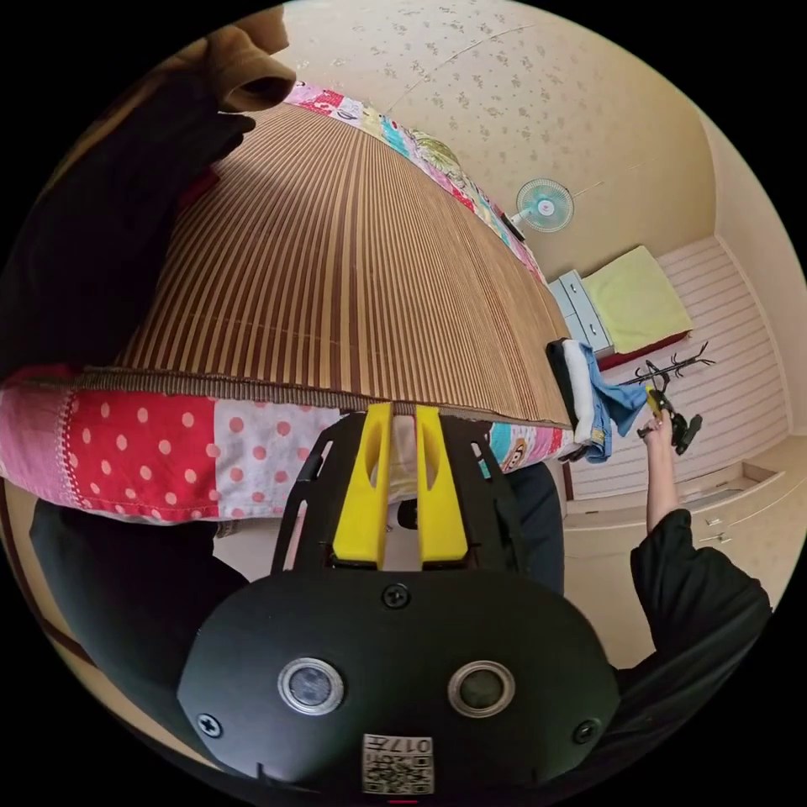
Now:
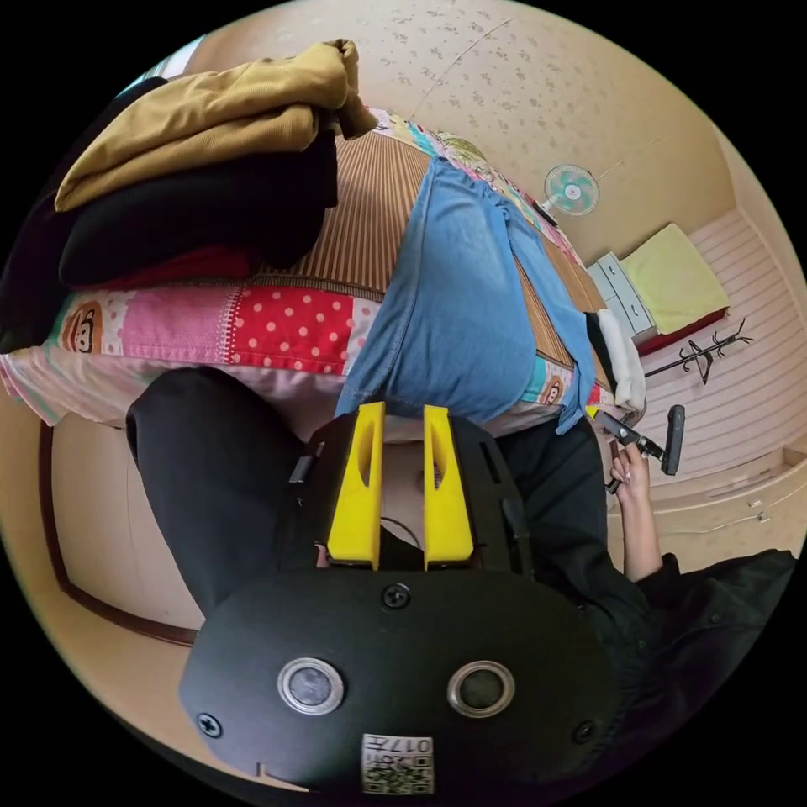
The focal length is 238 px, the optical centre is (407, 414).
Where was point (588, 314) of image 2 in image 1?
[552, 345]
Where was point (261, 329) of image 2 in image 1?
[97, 471]
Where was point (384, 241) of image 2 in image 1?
[290, 271]
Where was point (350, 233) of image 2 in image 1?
[236, 261]
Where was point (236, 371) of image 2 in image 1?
[97, 513]
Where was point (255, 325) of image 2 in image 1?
[90, 465]
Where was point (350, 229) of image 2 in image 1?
[237, 253]
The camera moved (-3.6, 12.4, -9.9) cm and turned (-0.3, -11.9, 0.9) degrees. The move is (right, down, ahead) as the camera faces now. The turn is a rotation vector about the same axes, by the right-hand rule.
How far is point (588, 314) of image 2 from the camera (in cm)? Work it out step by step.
In image 1: (552, 345)
Lens distortion: too large to triangulate
Estimated depth ≈ 72.3 cm
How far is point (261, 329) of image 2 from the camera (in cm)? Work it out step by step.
In image 1: (97, 471)
Lens distortion: too large to triangulate
Estimated depth ≈ 20.4 cm
